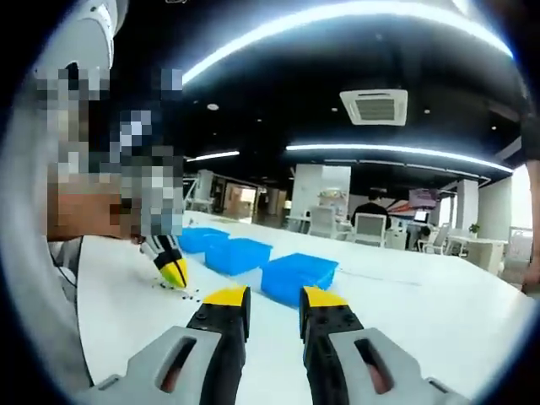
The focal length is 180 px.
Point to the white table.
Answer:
[439, 312]

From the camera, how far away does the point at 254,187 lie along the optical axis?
15.701ft

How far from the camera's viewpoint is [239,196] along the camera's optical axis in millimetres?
4786

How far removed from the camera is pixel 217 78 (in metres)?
2.083

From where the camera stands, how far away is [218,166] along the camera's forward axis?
488.0 cm

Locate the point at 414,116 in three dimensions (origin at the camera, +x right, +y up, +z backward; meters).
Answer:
(2.193, 1.378, -1.883)

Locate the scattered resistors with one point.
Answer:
[191, 296]

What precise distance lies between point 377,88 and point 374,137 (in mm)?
1529

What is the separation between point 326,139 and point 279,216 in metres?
2.291

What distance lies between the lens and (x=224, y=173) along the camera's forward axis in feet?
15.937

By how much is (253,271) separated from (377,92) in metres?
2.387

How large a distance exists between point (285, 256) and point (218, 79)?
275.9 centimetres

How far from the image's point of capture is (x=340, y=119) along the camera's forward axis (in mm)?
2710

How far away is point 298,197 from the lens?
4.887 metres

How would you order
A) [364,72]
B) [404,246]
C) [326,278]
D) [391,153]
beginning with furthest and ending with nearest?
[391,153], [404,246], [364,72], [326,278]

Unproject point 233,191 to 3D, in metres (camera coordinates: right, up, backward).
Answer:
(-1.145, 0.325, -4.798)

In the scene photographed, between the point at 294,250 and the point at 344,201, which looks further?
the point at 344,201

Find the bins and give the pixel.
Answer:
(299, 273)

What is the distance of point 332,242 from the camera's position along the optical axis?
959 millimetres

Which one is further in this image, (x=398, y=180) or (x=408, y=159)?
(x=398, y=180)
